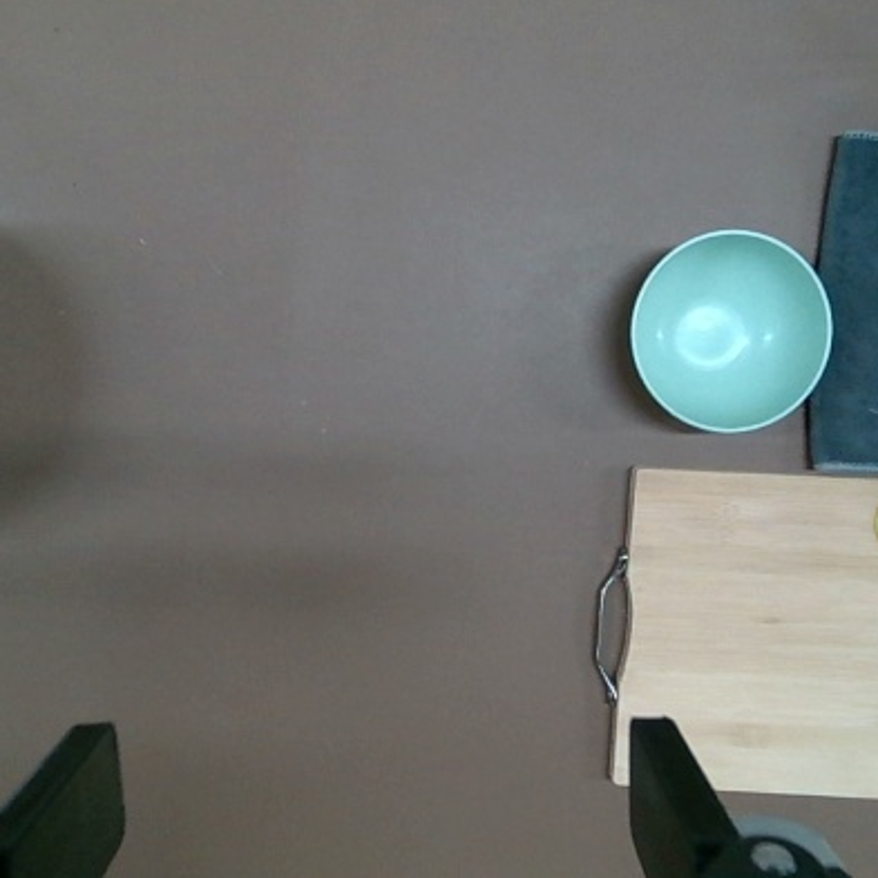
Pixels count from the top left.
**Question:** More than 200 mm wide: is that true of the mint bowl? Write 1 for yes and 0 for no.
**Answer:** 0

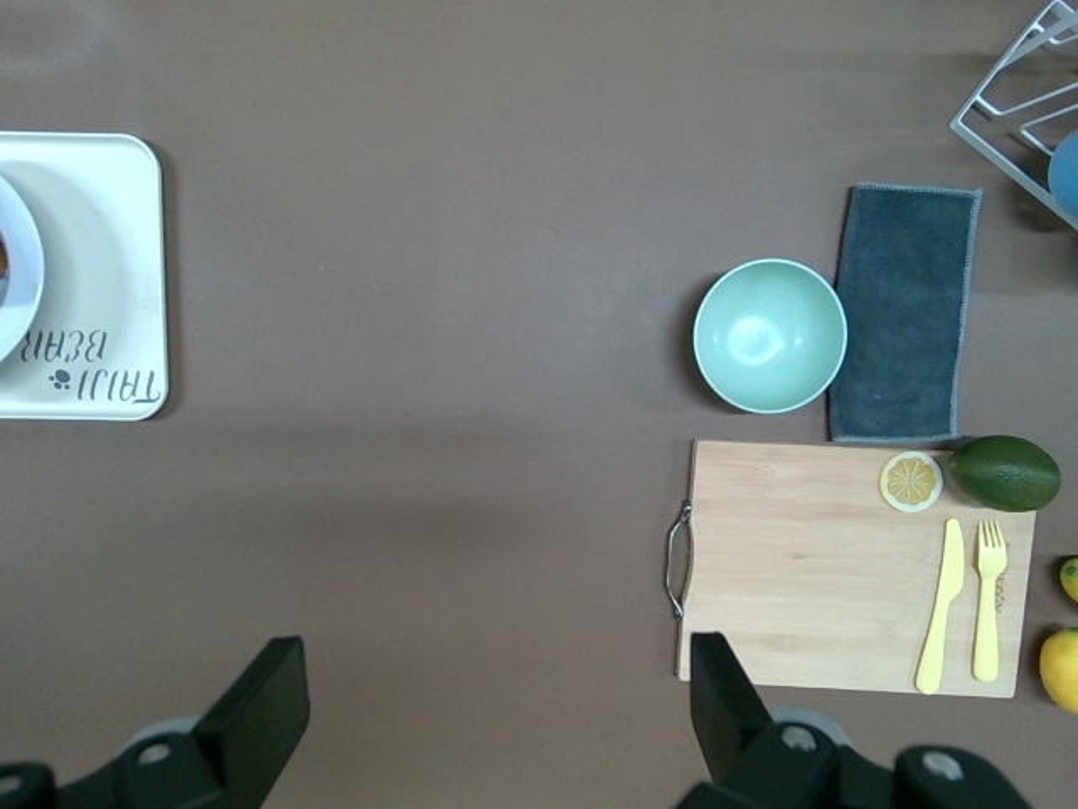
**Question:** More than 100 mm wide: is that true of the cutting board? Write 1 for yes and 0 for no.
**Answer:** 1

